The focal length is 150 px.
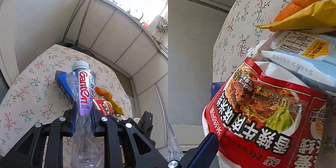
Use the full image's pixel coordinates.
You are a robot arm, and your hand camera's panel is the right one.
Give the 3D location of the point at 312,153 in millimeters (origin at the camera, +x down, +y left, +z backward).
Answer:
(60, -50, -106)

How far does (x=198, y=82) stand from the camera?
62.5 centimetres

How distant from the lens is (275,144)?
0.332 ft

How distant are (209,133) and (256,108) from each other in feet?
0.137

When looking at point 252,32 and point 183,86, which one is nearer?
point 252,32

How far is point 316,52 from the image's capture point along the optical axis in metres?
0.118

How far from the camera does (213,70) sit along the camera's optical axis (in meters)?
0.507

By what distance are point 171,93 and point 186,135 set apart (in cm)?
22.5

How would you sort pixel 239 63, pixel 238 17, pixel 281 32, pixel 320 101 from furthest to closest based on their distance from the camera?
pixel 238 17 > pixel 239 63 > pixel 281 32 > pixel 320 101

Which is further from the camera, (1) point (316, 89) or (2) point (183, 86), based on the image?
(2) point (183, 86)

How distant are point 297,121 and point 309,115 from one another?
0.042 feet

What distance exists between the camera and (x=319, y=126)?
0.363ft

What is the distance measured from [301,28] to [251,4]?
227 mm

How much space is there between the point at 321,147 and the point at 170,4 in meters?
0.964

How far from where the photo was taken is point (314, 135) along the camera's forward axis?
109 millimetres

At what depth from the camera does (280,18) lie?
0.642 feet

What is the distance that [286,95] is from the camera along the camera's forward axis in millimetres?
106

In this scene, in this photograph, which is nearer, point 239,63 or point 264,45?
point 264,45

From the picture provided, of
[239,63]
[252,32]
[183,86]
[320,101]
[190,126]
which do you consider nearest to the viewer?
[320,101]

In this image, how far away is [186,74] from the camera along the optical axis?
606 millimetres

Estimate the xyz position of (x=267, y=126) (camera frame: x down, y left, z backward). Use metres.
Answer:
(0.031, -0.011, -0.105)

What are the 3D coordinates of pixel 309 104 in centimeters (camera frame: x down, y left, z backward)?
(1.5, -4.4, -10.4)

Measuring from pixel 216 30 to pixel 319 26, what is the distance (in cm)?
77.5
